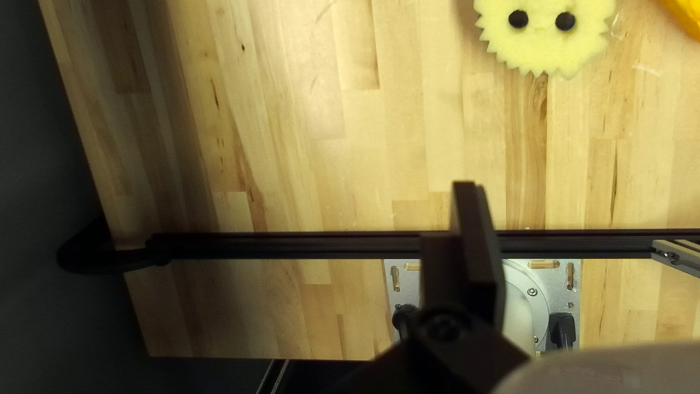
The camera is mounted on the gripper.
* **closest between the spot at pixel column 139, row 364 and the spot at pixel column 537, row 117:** The spot at pixel column 537, row 117
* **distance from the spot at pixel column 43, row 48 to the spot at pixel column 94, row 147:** 9.9 centimeters
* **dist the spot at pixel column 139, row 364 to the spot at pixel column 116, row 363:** 4.0 centimeters
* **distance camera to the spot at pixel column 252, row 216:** 63.5 centimeters
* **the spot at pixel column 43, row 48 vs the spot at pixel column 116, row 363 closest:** The spot at pixel column 43, row 48
